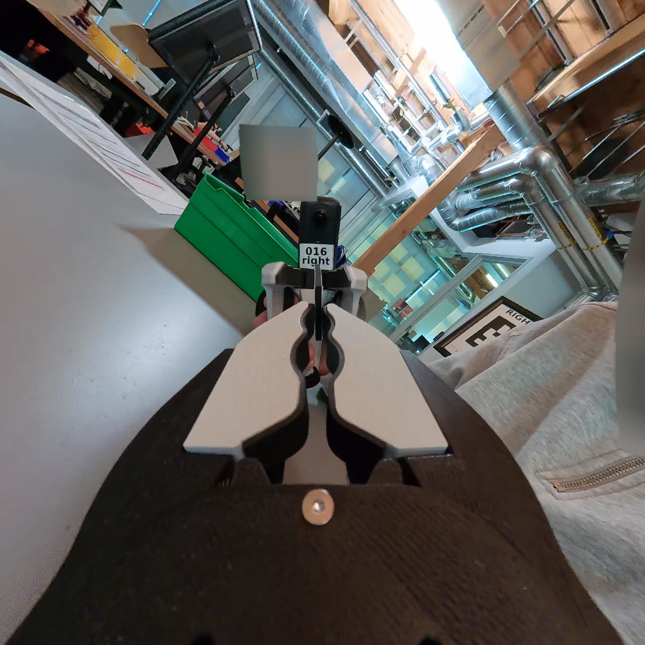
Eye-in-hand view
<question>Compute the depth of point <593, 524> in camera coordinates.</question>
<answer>17.6 cm</answer>
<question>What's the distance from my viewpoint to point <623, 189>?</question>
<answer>197.3 cm</answer>
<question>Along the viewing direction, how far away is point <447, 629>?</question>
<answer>3.7 cm</answer>
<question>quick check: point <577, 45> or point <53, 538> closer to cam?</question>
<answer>Point <53, 538></answer>
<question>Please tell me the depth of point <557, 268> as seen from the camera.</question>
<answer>282.2 cm</answer>
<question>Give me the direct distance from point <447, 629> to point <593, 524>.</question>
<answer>23.0 cm</answer>
